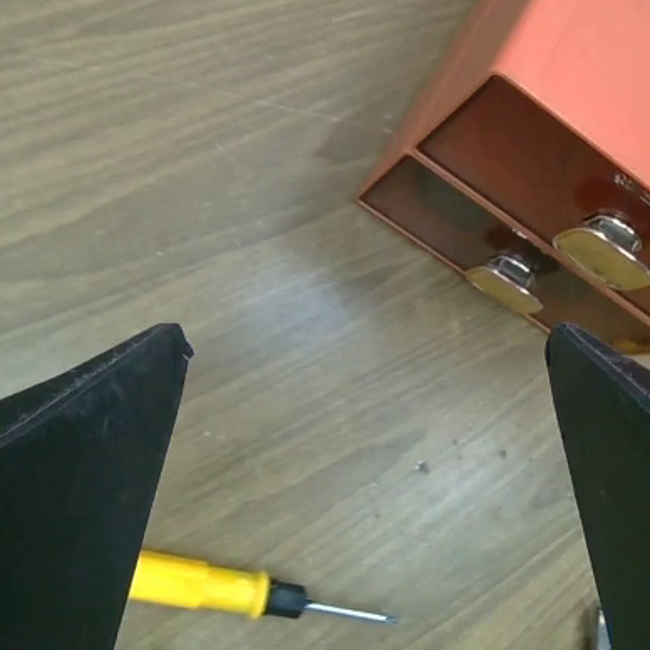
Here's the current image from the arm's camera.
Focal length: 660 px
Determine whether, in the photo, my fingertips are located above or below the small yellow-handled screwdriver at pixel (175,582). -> Above.
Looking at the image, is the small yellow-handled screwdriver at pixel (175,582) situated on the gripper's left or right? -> Left.
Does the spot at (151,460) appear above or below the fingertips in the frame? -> Below.
